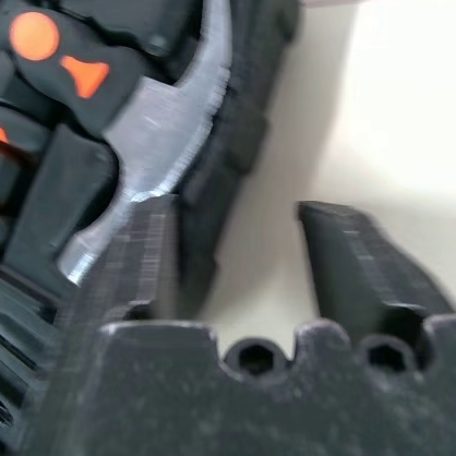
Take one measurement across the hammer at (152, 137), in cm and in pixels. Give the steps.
Physical span ≈ 9.2 cm
Endpoints: (70, 279), (229, 7)
Span in pixels = sqrt((229 - 70)^2 + (279 - 7)^2) = 315 px
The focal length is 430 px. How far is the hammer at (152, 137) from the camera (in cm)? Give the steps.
Depth = focal length * physical span / span in pixels = 430 * 9.2 / 315 = 12.6 cm
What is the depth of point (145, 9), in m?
0.153
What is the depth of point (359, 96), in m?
0.126
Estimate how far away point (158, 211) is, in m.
0.097
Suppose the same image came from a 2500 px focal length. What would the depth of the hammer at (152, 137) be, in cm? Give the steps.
Depth = focal length * physical span / span in pixels = 2500 * 9.2 / 315 = 73.0 cm
